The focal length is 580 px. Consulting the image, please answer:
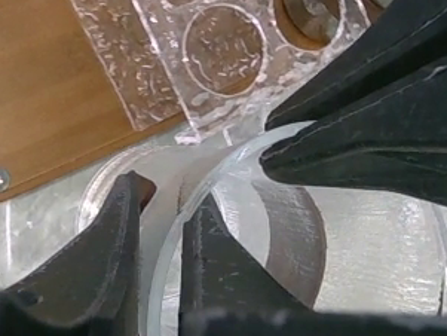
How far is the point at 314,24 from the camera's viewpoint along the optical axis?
0.254 metres

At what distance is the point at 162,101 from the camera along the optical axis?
1.000 ft

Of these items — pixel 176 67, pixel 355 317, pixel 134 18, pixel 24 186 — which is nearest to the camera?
pixel 355 317

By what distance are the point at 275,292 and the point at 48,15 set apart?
0.240 metres

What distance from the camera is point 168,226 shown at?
0.365 ft

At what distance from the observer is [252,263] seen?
0.306 feet

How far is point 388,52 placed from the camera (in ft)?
0.357

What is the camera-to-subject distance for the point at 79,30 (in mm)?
289

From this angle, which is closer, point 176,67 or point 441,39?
point 441,39

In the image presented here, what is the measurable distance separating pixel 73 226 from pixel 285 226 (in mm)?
162

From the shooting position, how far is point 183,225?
112 mm

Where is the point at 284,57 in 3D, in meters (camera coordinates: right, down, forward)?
(0.026, -0.047, 0.247)

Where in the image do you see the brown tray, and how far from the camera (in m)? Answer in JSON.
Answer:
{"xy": [6, 85], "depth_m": 0.274}

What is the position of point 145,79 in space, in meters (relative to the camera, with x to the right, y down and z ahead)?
(-0.041, -0.046, 0.301)

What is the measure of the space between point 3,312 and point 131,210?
83 mm

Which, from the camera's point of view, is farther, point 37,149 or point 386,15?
point 37,149

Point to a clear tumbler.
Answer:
(243, 226)

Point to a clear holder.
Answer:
[214, 3]

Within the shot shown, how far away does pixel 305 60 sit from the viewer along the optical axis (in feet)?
0.823

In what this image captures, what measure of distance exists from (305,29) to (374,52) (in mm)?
146
